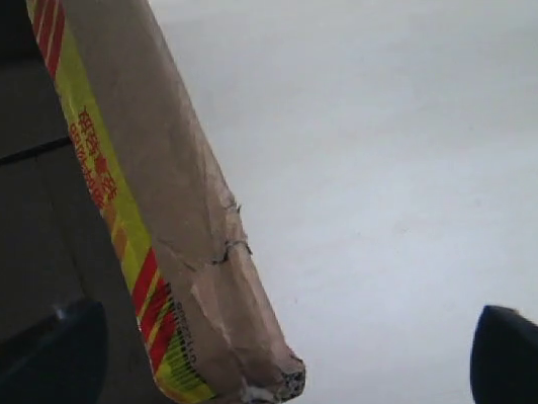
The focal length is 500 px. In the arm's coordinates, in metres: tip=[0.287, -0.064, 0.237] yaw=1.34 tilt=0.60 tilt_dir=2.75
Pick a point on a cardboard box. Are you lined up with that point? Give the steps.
Cardboard box: pixel (190, 204)
Where the gripper would land, going straight down: (263, 356)
Offset right in the picture ≈ -0.029 m
Offset up in the picture ≈ 0.058 m
Picture right, in the arm's axes = (cos(yaw), sin(yaw)) = (cos(1.34), sin(1.34)) = (0.229, 0.973)
Picture up, in the arm's axes = (-sin(yaw), cos(yaw)) = (-0.973, 0.229)
Move = offset right × picture right + offset up × picture up = -0.029 × (0.229, 0.973) + 0.058 × (-0.973, 0.229) = (-0.063, -0.015) m
Goal = tip + move = (0.287, -0.064) + (-0.063, -0.015) = (0.224, -0.079) m
Length of the move = √((-0.063)² + (-0.015)²) = 0.065 m
Lined up (within 0.02 m)? 0.065 ≥ 0.02, so no
